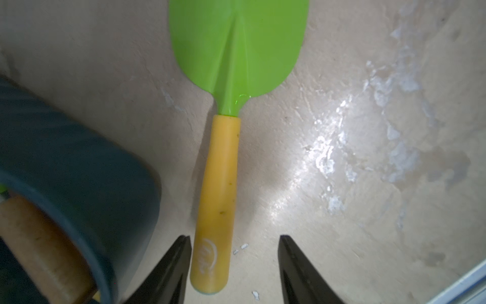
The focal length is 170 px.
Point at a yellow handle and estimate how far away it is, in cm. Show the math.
Location: (218, 196)
Opposite edges: (199, 203), (235, 207)
Size in the image = √((235 - 199)² + (207 - 203)²) = 36 px
Real size ≈ 2.1 cm
Distance = focal length × real size / size in the image = 170 × 2.1 / 36 = 9.9 cm
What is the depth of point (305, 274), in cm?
6.5
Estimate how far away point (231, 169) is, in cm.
9.7
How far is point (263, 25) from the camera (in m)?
0.09
